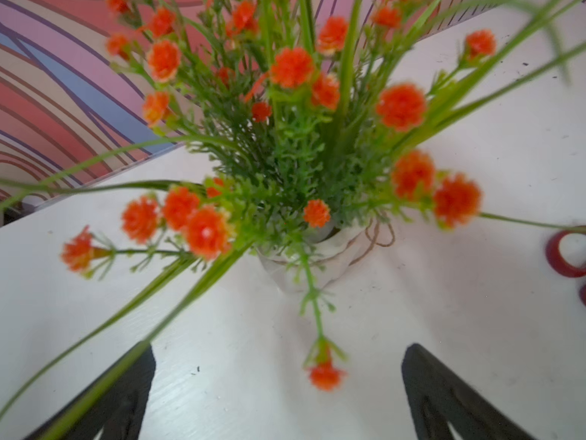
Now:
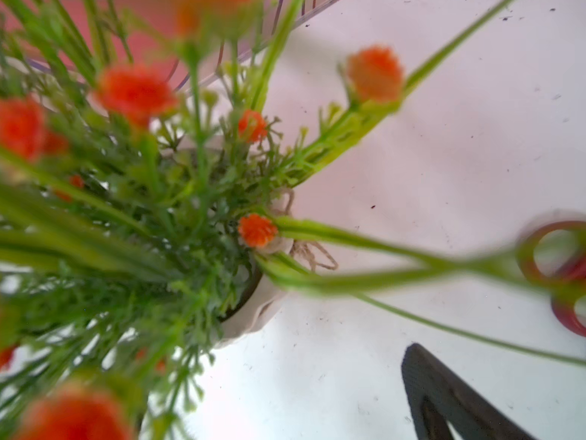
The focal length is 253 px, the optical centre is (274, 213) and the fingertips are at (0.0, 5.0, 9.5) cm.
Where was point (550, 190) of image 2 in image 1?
[568, 203]
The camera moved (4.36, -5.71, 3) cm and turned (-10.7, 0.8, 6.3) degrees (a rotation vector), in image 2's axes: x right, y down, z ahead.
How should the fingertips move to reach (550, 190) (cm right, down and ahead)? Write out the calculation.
In image 1: (568, 203)
Lens distortion: small
With the camera's turn undone = (568, 203) rotated by (10.7, -0.8, -6.3) degrees = (565, 122)
Parallax in y = 122 - 190 = -68 px
Pixels from centre = 122 - 213 = -91 px
Depth = (focal length * move down - pixels from centre * move ahead) / parallax = (253 * (-5.71) - (-91) * 3) / (-68) = (-1444.63 - (-273)) / (-68) = -1171.63 / (-68) = 17.2 cm
Right of the camera: about 18.9 cm
Down from the camera: about -1.5 cm
Offset = (right, down, depth) - fingertips = (18.9, -1.5, 17.2) - (0.0, 5.0, 9.5) = (18.9, -6.5, 7.7) cm
Between the fingers? no
